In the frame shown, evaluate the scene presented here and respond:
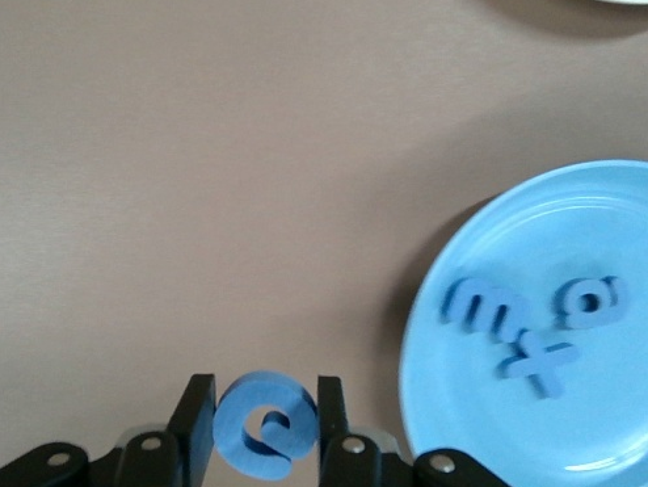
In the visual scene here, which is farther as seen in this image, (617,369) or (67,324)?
(617,369)

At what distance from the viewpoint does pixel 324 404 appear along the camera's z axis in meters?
0.142

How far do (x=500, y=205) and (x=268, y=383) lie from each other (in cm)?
13.9

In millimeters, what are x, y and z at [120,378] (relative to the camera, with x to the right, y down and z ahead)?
(-101, 67, 248)

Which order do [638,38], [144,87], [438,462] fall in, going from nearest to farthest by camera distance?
1. [438,462]
2. [144,87]
3. [638,38]

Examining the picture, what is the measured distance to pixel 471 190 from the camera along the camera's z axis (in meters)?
0.257

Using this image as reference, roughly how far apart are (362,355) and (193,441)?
0.461 ft

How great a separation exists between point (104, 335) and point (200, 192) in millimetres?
85

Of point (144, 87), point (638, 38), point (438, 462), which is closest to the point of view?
point (438, 462)

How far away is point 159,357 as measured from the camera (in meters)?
0.249

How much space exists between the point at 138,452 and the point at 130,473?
0.035 ft

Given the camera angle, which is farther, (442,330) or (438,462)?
(442,330)

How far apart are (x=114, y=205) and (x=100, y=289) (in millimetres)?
42

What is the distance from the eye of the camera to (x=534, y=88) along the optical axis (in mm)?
256

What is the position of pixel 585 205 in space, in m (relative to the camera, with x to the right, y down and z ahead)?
(0.127, -0.019, 0.253)

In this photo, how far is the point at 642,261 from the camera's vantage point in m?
0.263

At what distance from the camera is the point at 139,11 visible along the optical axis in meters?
0.234

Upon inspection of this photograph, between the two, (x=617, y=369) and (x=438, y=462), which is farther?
(x=617, y=369)

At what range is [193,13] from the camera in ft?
0.777

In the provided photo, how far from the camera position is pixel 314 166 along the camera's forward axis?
24.9 cm

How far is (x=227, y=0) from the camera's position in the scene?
0.780 ft

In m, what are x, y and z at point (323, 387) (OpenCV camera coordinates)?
(0.000, 0.043, 0.152)

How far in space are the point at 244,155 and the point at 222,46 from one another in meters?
0.053
